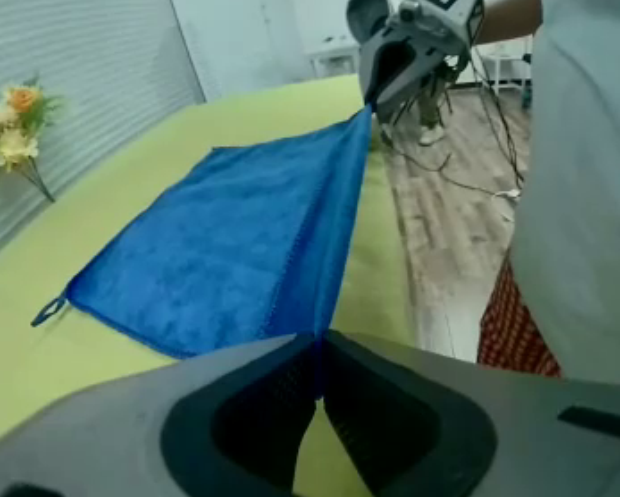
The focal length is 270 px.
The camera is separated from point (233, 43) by one hundred five centimetres.
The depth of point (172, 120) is sixty-seven centimetres.
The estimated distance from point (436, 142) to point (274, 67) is one hundred thirty-three centimetres.
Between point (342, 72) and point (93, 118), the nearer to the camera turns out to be point (93, 118).
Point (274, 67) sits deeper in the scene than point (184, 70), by eighty-one centimetres.
